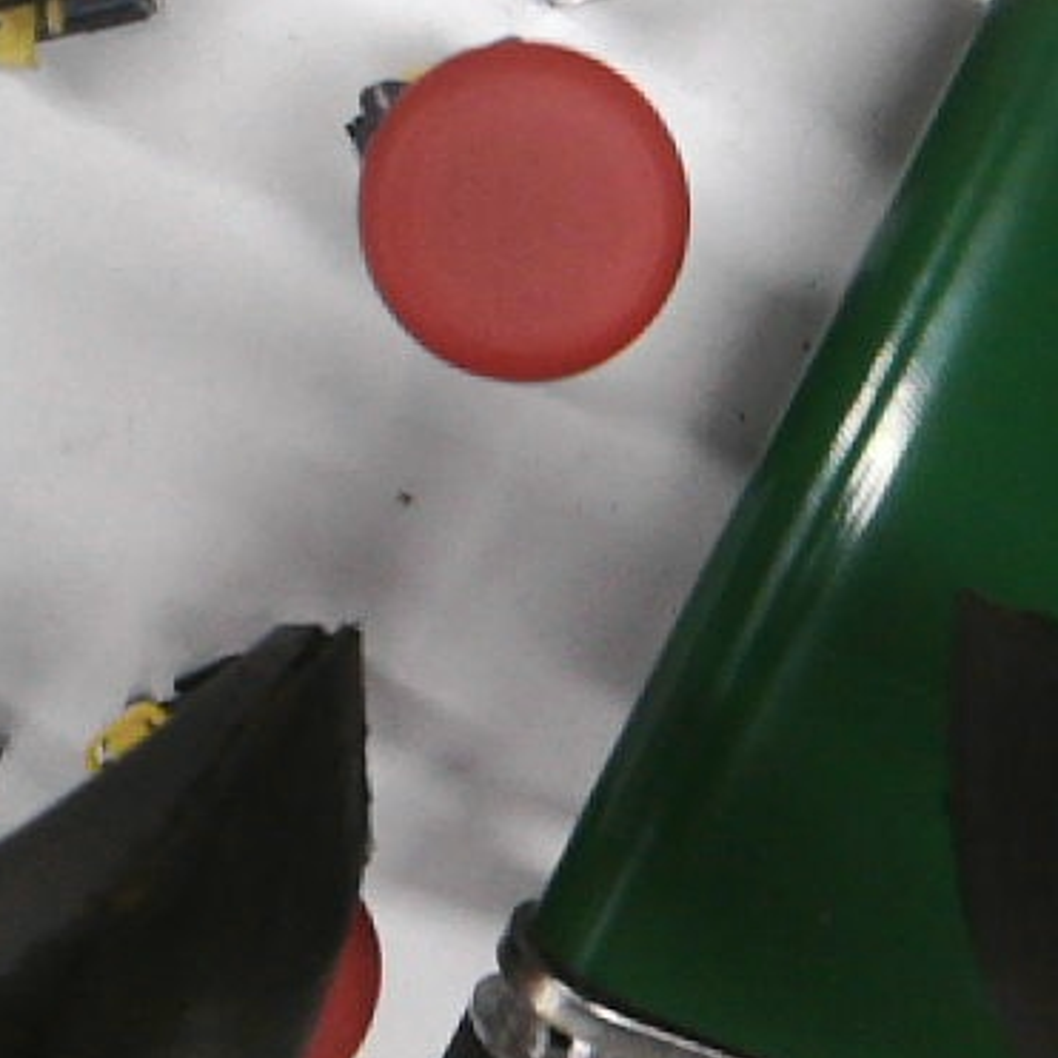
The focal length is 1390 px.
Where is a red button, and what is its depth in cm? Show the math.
Location: (523, 178)
Edges: (405, 93), (641, 329)
Apparent size = √((641 − 405)² + (329 − 93)²) = 334 px
Actual size ≈ 3.8 cm
Distance = focal length × actual size / apparent size = 1390 × 3.8 / 334 = 15.8 cm
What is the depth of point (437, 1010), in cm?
25.0
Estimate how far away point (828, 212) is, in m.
0.244
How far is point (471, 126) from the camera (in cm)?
15.7
